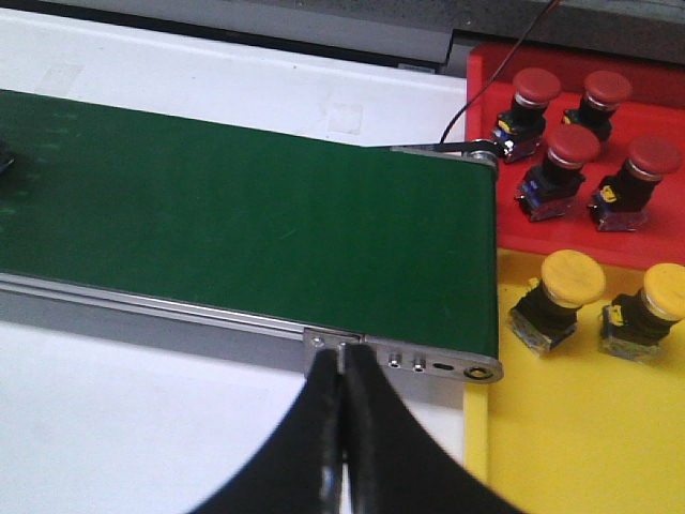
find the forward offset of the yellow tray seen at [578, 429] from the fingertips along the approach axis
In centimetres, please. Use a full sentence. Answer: Measured along the approach axis, the fingertips are short of the yellow tray seen at [578, 429] by 17.2 centimetres.
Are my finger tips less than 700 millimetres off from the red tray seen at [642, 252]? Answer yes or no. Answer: yes
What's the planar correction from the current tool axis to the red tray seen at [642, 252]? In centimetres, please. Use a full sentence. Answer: In the gripper's frame, pointing the fingers straight at the red tray seen at [642, 252] calls for a shift of 23.9 centimetres to the right and 8.1 centimetres down.
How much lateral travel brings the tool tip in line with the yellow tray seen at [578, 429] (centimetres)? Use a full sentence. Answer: To line the gripper up with the yellow tray seen at [578, 429], it needs to move 15.0 centimetres to the right.
